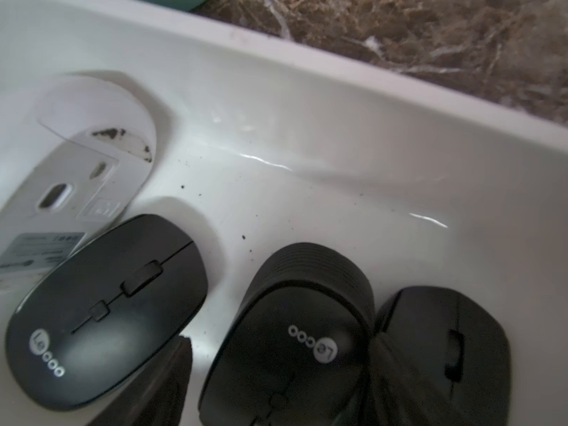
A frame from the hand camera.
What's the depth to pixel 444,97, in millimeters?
62 mm.
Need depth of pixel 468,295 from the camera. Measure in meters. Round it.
0.12 m.
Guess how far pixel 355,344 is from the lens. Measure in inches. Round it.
4 in.
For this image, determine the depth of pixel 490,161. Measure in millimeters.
73 mm.
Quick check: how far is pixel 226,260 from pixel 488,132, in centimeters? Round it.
11 cm.
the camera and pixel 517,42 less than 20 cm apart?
Yes.
